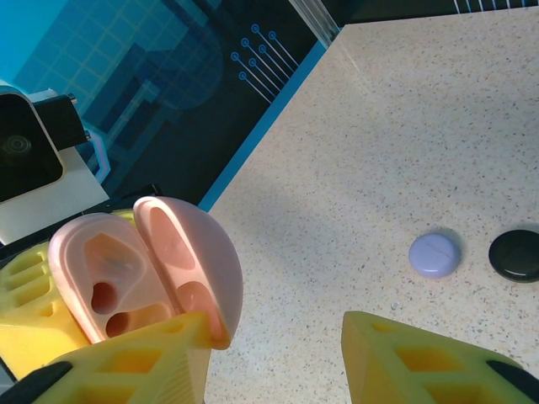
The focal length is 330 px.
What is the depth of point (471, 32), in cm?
47.3
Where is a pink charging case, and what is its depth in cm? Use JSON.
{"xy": [126, 278], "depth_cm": 9.2}
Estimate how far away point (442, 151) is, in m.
0.413
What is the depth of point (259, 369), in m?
0.439
